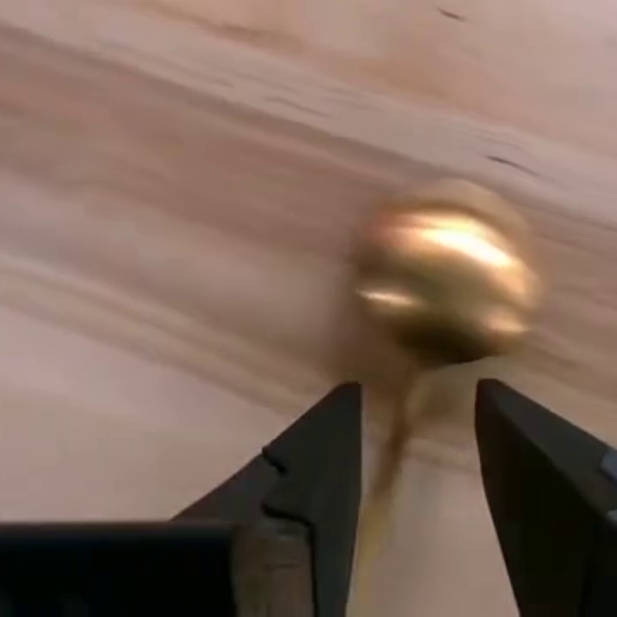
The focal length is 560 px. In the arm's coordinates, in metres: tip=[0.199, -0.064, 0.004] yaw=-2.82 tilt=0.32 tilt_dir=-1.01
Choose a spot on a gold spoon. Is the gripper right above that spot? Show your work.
Gold spoon: at (448, 283)
Going straight down, the gripper lands at: (421, 384)
Error right in the image ≈ 0.005 m
Error up in the image ≈ 0.024 m
Image right, in the arm's axes = (cos(yaw), sin(yaw)) = (cos(-2.82), sin(-2.82)) = (-0.949, -0.316)
Image up, in the arm's axes = (-sin(yaw), cos(yaw)) = (0.316, -0.949)
Move = error right × image right + error up × image up = 0.005 × (-0.949, -0.316) + 0.024 × (0.316, -0.949) = (0.003, -0.024) m
Target = tip + move = (0.199, -0.064) + (0.003, -0.024) = (0.202, -0.088) m
Length of the move = √(0.003² + (-0.024)²) = 0.024 m
Lined up (within 0.02 m)? 0.024 ≥ 0.02, so no
